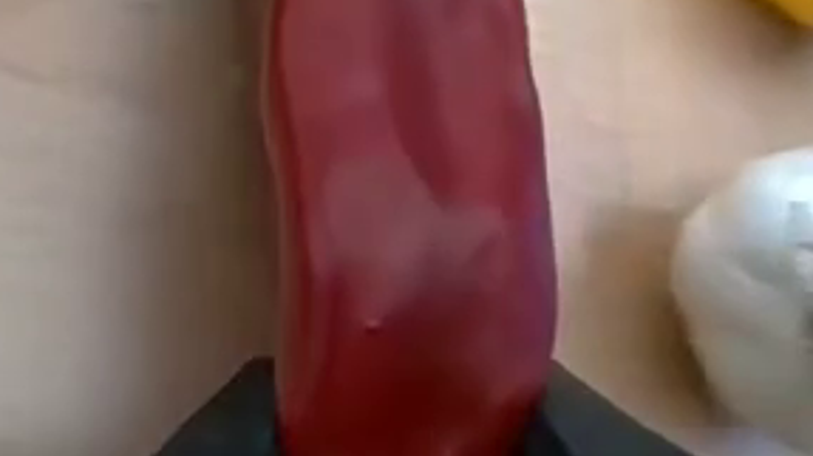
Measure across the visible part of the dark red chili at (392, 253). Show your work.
True size ≈ 2.7 cm
Opposite edges: (282, 260), (551, 245)
Size in pixels = sqrt((551 - 282)^2 + (260 - 245)^2) = 269 px
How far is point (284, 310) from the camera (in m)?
0.09
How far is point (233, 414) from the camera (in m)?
0.09
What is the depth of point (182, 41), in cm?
13.7
